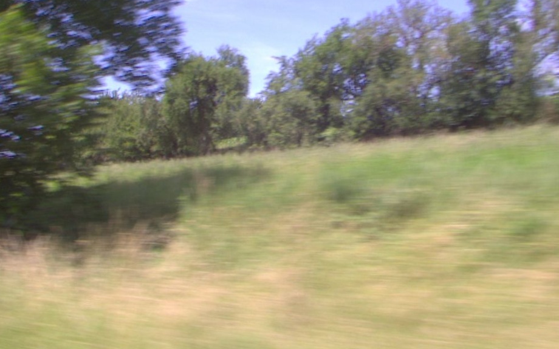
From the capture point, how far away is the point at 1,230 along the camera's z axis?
10887 mm

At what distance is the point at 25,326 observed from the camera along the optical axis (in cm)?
563

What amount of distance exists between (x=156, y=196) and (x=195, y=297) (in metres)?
6.98

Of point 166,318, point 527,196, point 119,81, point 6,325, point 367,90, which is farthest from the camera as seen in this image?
point 367,90

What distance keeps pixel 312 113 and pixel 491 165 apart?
78.8 ft

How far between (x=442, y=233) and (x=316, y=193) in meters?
2.61

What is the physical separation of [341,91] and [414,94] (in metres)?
4.75

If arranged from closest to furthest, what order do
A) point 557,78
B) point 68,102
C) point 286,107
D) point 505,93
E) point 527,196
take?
point 527,196 < point 68,102 < point 557,78 < point 505,93 < point 286,107

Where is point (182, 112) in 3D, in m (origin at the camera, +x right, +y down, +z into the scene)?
(-6.65, -4.06, 41.32)

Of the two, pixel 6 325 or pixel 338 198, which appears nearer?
pixel 6 325

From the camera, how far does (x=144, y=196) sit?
1295 centimetres

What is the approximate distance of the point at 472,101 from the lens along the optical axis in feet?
97.6

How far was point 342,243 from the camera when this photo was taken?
29.6 ft

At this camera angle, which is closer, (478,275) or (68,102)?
(478,275)

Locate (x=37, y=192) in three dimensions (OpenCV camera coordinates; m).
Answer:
(-4.51, 0.32, 11.16)

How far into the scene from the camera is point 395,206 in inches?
361

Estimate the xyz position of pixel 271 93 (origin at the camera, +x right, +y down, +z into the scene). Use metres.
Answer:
(-0.47, -4.66, 36.54)

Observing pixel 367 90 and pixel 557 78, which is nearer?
pixel 557 78

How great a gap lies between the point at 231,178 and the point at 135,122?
3741cm

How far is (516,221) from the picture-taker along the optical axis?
7507 mm

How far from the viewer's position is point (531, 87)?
85.3 ft

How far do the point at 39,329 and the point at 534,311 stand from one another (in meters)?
4.63

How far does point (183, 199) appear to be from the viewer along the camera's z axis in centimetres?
1172
